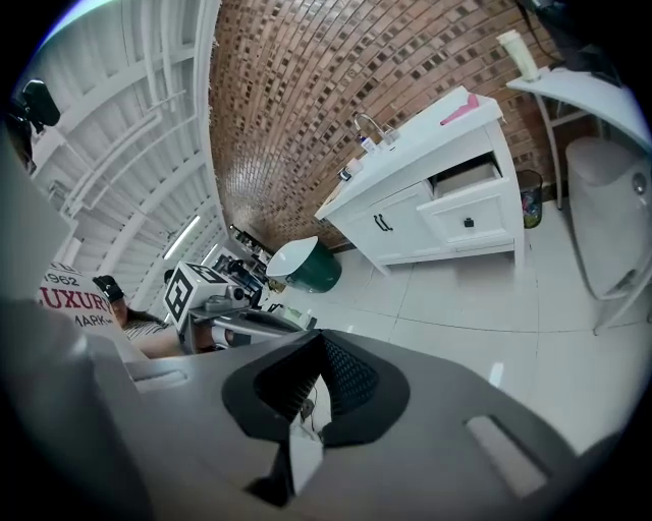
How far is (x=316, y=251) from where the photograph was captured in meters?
1.617

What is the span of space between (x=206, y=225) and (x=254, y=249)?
6.001 ft

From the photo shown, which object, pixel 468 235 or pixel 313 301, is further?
pixel 313 301

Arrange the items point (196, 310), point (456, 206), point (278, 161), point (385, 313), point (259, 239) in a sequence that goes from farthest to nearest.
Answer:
point (259, 239) > point (278, 161) > point (385, 313) > point (456, 206) > point (196, 310)

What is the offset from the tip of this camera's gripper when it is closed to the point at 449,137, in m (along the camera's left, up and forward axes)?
(-0.404, 0.433, 0.231)

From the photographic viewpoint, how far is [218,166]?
2.091 meters

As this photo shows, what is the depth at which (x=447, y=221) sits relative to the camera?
435 millimetres

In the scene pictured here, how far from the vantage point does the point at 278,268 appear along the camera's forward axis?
2086 millimetres

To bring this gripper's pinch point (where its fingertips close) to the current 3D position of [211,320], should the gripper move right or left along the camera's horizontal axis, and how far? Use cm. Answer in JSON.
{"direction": "left", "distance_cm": 12.0}

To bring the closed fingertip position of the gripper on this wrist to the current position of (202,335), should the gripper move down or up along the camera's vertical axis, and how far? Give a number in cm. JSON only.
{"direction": "down", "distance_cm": 4.1}

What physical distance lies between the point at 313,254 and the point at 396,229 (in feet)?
3.129

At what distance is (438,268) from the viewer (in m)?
0.895

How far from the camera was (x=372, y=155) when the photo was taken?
0.913m

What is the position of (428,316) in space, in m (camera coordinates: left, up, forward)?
(-0.596, -0.355, 0.764)

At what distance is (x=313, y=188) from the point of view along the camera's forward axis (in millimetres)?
1561

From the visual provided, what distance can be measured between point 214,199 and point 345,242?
342.1 centimetres

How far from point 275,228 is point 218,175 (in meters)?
1.516

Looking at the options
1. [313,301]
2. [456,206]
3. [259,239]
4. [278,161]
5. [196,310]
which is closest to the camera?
[196,310]

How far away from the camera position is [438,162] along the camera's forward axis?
1.445ft

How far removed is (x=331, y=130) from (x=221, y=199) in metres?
3.365

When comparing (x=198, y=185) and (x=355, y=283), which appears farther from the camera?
(x=198, y=185)

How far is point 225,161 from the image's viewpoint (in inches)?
74.58

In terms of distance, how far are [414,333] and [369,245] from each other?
2.087ft

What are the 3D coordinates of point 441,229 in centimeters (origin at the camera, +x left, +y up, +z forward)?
(-41.5, 9.5, 47.2)

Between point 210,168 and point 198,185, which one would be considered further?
point 198,185

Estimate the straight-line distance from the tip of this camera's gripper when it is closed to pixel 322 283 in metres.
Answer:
1.683

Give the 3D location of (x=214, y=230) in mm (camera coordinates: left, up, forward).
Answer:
(3420, 787, 4101)
